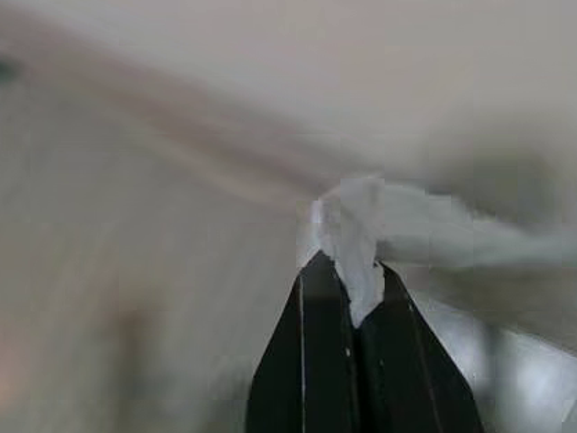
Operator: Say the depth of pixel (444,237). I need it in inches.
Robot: about 4.1 in
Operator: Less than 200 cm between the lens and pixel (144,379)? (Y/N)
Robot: Y
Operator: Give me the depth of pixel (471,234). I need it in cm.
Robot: about 10.9 cm
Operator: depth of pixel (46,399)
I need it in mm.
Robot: about 874 mm
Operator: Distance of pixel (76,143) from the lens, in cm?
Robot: about 93.7 cm
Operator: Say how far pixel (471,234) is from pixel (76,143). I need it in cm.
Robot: about 92.4 cm
